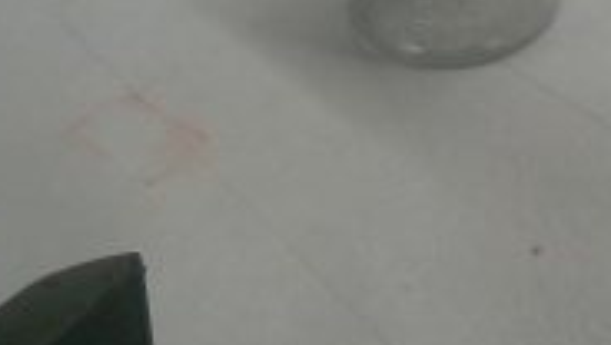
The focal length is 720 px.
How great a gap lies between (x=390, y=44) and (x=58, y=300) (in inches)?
6.86

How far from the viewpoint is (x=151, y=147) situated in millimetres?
238

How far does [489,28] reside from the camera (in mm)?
230

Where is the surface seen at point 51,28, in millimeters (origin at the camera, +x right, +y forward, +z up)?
(-92, 298, 53)

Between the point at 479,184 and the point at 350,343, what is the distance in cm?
5.9

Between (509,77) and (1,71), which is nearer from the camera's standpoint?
(509,77)

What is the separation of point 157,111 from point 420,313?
119mm

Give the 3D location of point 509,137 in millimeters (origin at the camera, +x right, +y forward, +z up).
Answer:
(60, 206, 10)

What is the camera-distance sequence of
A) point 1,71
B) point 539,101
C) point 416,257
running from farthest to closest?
1. point 1,71
2. point 539,101
3. point 416,257

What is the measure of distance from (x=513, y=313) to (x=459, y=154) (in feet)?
0.183

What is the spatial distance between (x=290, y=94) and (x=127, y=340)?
6.37 inches

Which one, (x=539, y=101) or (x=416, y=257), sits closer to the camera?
(x=416, y=257)

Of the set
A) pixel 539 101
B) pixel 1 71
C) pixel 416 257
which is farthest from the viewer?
pixel 1 71

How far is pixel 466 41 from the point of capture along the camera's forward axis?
0.231m

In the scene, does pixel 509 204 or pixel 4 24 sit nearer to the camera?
pixel 509 204

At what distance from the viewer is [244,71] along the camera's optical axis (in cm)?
25.4

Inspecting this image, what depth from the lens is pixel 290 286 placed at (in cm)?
18.9

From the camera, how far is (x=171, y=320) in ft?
0.627

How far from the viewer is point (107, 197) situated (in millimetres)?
227

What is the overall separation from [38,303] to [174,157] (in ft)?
0.498

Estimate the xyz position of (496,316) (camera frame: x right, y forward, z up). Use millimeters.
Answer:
(46, 167, -35)

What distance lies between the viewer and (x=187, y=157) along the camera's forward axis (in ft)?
0.758

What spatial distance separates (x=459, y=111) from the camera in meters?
0.218
